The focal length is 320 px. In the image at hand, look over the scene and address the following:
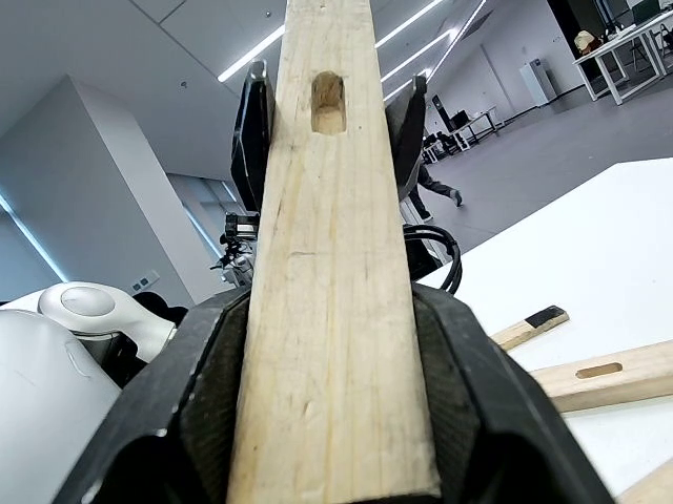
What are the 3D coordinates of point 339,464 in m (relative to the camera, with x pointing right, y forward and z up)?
(0.001, 0.063, -0.038)

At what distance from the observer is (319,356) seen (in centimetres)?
7.3

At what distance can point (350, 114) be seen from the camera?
10.8 centimetres

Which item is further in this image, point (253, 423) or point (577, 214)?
point (577, 214)

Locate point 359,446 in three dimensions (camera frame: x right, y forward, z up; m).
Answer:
(0.005, 0.064, -0.035)

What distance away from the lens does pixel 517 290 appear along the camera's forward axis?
1.509 feet

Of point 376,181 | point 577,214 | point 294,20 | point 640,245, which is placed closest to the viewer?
point 376,181

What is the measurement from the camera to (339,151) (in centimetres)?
10.2

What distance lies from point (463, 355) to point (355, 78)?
0.345 ft

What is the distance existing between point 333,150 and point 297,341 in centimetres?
6.2

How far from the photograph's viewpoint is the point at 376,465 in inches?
2.48

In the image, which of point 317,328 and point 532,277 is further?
point 532,277

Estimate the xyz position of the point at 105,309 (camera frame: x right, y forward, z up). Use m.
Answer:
(-0.201, 0.283, -0.033)

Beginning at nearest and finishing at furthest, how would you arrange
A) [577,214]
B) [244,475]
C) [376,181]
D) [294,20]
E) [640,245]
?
[244,475], [376,181], [294,20], [640,245], [577,214]

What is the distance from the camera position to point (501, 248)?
1.994 feet

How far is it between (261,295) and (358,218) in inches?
1.38

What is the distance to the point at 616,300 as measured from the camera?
0.336 meters

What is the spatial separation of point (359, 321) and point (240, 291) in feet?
0.111

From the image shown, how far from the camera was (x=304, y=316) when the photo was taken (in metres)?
0.078

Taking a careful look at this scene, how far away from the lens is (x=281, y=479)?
61 mm

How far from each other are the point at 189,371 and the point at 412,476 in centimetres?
4.7
